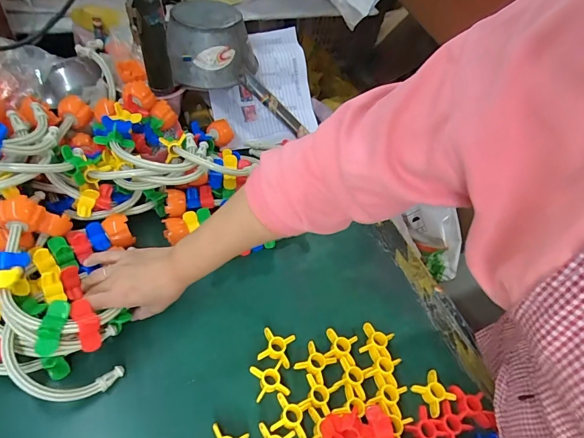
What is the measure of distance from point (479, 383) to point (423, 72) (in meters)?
0.43

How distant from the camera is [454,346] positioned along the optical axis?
542mm

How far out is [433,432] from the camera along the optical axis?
0.45 metres

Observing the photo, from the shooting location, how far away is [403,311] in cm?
56.5

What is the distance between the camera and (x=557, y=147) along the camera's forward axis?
0.673 ft

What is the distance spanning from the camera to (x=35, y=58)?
623mm

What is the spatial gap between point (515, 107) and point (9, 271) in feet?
1.55

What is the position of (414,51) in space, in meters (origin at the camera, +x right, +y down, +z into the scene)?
(0.515, -0.711, 1.625)

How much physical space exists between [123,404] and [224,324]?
5.76 inches

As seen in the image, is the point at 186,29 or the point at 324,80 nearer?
the point at 186,29

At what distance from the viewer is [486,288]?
295 millimetres

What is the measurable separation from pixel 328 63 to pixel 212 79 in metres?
1.07

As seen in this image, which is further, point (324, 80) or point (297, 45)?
point (324, 80)

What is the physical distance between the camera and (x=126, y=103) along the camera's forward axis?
0.56m

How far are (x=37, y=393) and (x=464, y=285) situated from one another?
4.531ft

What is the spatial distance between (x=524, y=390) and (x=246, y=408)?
0.990ft

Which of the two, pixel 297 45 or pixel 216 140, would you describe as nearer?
pixel 216 140

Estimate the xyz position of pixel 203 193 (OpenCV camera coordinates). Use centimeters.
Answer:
(-14.0, -4.1, 58.8)

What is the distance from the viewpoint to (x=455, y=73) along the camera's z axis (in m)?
0.24

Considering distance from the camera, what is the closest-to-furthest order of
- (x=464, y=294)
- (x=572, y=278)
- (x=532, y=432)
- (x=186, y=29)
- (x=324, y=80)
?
(x=572, y=278)
(x=532, y=432)
(x=186, y=29)
(x=464, y=294)
(x=324, y=80)

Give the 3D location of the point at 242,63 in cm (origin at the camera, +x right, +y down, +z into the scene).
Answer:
(-9.3, -28.8, 69.4)

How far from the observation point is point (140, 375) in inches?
17.41

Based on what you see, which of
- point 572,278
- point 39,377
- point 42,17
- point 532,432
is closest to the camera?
point 572,278
